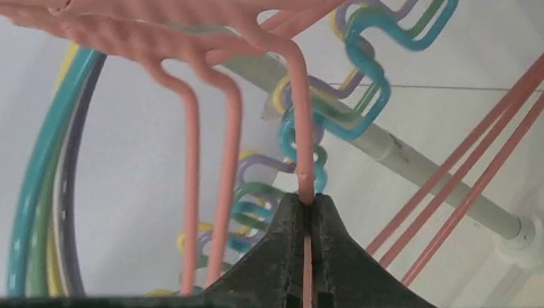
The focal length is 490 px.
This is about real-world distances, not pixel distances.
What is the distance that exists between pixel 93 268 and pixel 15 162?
8.73 inches

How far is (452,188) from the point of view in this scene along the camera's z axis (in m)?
0.41

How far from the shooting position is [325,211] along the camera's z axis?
0.412 ft

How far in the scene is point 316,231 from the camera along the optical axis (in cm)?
11.1

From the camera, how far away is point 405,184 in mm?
665

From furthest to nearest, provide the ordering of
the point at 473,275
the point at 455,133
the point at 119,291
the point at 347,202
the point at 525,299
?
the point at 119,291
the point at 347,202
the point at 455,133
the point at 473,275
the point at 525,299

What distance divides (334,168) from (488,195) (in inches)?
11.65

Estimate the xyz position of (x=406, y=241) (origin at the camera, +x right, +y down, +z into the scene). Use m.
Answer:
(0.165, 0.107, 0.586)

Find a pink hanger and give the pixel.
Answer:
[304, 118]

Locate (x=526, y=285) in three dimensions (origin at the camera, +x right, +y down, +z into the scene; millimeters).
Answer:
(259, 134, 475)

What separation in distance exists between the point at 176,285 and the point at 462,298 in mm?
588

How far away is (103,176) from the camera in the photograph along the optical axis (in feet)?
2.82

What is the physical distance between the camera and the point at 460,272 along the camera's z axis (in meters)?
0.54

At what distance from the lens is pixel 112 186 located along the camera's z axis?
86.9cm

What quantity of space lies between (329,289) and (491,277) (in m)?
0.48

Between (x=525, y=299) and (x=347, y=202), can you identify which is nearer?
(x=525, y=299)

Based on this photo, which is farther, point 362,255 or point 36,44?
point 36,44

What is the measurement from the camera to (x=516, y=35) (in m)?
0.48
